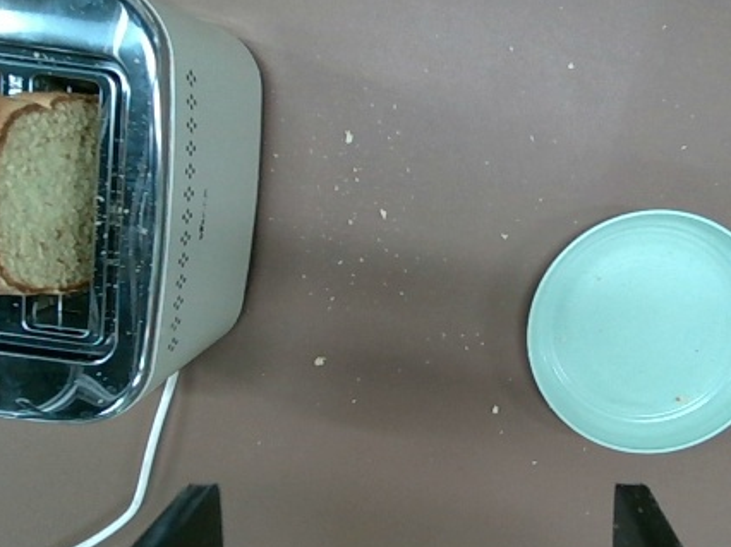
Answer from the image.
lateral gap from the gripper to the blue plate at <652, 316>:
Right 164 mm
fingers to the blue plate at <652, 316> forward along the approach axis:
372 mm
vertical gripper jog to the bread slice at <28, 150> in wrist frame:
Up 96 mm
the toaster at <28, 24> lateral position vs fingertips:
Left 210 mm
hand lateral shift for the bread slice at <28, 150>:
Left 202 mm
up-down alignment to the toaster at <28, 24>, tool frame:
Up 160 mm
